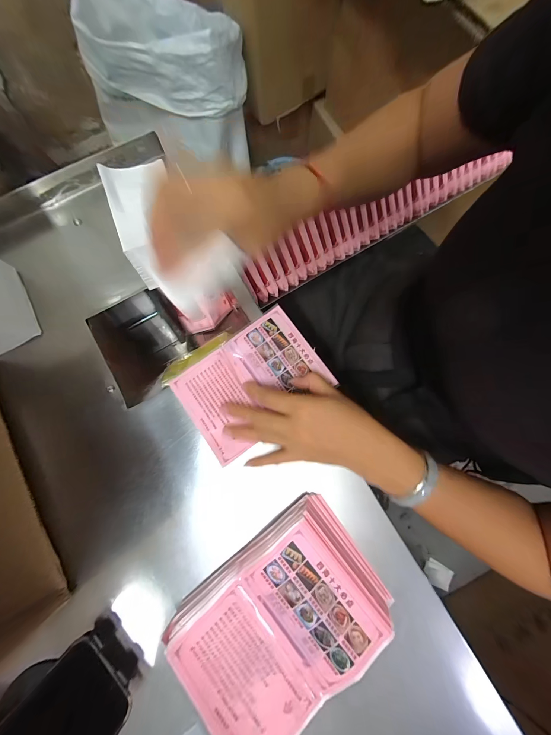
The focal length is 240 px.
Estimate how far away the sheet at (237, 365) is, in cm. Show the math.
Edges: (195, 425), (308, 342)
True span ~ 16.4 cm
Apparent span = sqrt((308 - 195)**2 + (425 - 342)**2) = 140 px
Depth = focal length * true span / apparent span = 240 * 16.4 / 140 = 28.1 cm
